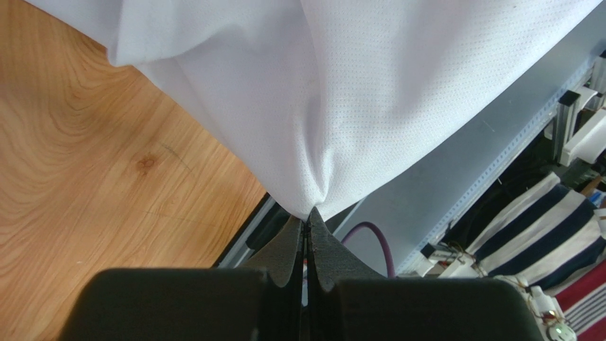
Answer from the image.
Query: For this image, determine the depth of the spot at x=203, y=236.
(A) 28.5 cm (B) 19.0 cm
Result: (A)
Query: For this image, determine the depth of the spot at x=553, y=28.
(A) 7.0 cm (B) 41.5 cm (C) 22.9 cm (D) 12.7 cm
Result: (D)
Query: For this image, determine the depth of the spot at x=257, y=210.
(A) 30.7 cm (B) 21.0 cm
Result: (A)
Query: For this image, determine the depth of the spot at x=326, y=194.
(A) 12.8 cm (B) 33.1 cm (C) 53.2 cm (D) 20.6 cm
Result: (A)
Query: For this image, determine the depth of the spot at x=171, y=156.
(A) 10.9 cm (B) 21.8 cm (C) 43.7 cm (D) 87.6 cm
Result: (B)
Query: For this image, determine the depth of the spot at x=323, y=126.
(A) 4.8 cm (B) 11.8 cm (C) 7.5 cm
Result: (B)
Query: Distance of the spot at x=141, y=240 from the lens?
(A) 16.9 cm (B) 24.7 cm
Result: (B)
